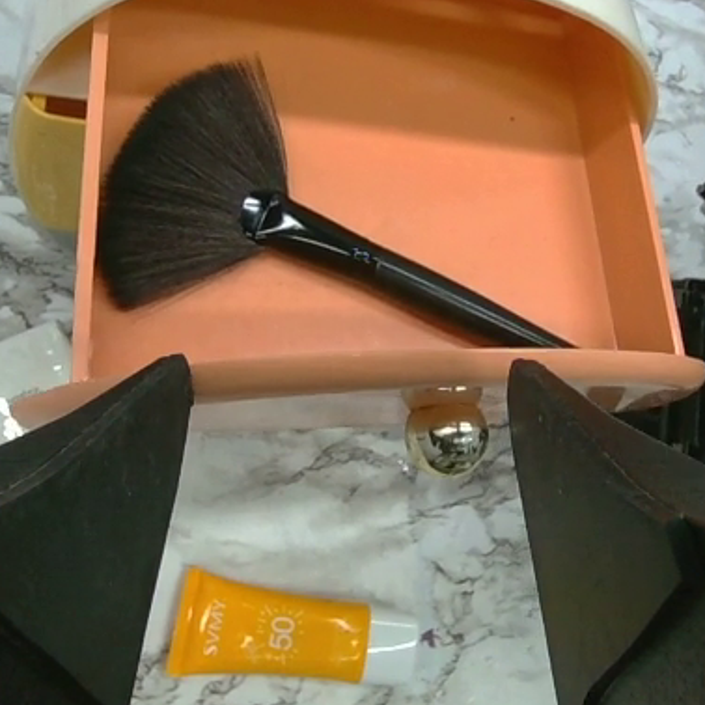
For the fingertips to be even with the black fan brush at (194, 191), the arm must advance 7.5 centimetres.
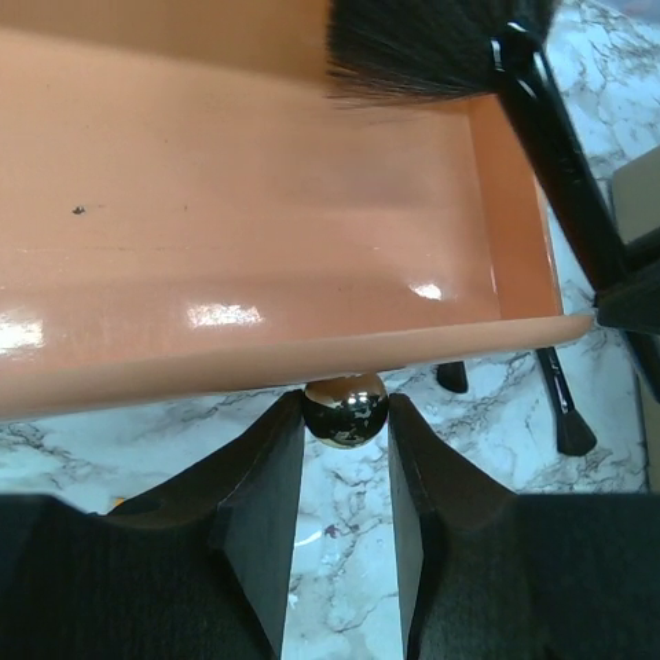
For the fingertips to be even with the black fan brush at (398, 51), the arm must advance 4.5 centimetres.
